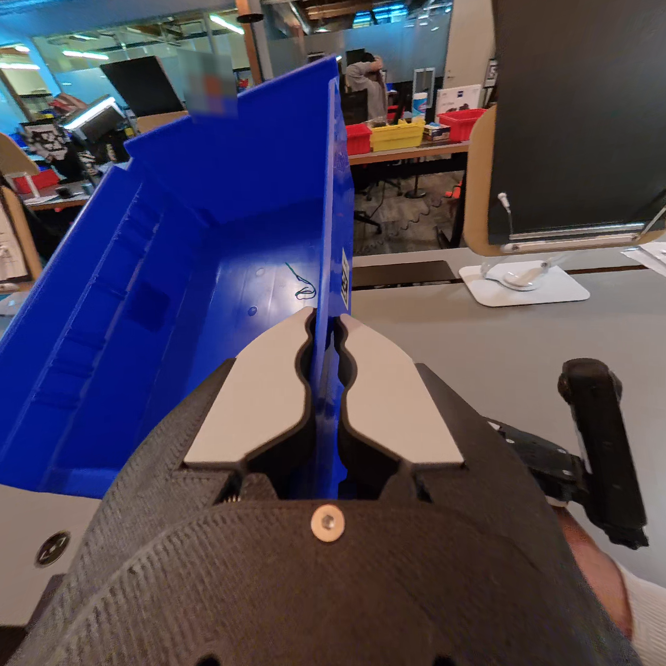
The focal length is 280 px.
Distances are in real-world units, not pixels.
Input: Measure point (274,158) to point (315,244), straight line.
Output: around 9.2 centimetres
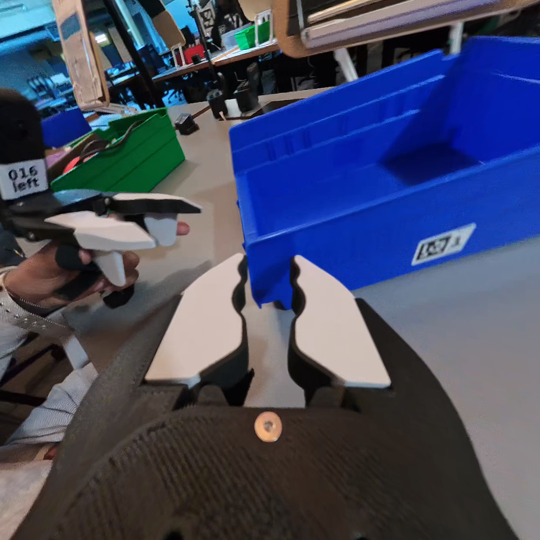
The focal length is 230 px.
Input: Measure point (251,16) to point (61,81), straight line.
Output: around 552.3 centimetres
